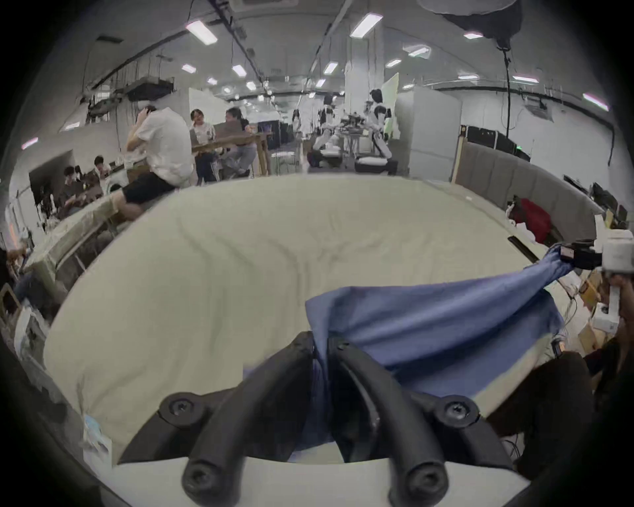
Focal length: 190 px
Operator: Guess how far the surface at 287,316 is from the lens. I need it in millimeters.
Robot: 264 mm
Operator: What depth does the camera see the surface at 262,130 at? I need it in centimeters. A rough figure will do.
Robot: 186 cm
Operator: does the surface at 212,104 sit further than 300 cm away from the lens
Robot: Yes
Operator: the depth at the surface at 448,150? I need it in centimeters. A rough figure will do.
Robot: 252 cm
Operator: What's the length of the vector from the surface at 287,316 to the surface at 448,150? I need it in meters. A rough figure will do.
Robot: 3.85 m
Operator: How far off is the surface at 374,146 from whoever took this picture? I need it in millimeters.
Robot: 2907 mm
